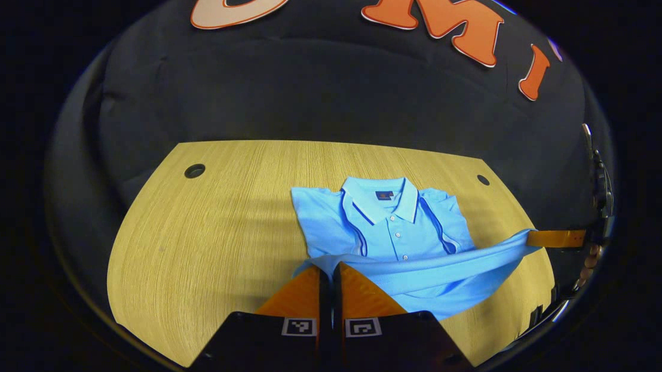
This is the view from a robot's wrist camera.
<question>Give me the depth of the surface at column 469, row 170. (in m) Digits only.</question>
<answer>0.533</answer>
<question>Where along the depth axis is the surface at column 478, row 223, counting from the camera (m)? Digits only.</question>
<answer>0.355</answer>
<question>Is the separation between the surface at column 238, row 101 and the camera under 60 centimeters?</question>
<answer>Yes</answer>
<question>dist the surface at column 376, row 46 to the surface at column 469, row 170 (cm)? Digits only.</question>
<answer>52.9</answer>
